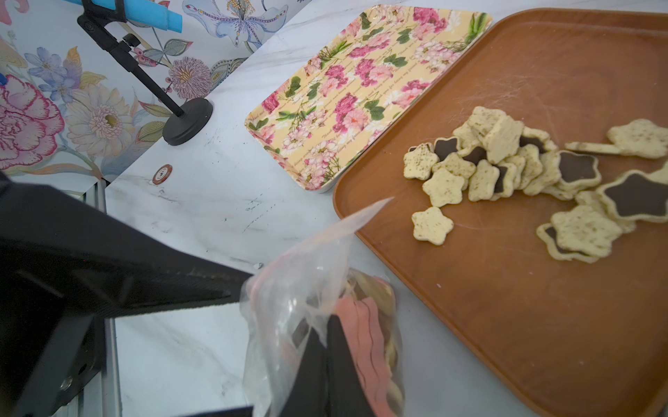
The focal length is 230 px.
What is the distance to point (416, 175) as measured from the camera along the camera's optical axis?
0.208 metres

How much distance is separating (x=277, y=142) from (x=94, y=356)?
1.001 ft

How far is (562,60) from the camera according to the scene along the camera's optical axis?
0.223 m

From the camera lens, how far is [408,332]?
16.6cm

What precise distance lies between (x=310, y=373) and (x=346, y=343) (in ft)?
0.058

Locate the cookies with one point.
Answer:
(361, 325)

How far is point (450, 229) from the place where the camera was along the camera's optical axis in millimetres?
182

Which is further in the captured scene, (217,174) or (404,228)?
(217,174)

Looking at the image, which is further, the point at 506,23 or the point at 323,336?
the point at 506,23

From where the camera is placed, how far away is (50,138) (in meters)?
0.440

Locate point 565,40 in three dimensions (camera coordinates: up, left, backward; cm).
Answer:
(14.8, -24.0, -23.3)

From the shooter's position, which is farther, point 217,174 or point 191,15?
point 191,15

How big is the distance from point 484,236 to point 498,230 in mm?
11

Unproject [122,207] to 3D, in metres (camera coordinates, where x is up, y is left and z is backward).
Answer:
(-0.013, 0.362, -0.414)

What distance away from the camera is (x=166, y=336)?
24.2 cm

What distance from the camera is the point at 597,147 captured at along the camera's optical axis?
157 millimetres

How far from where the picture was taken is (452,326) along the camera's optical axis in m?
0.149

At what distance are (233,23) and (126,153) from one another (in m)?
0.366
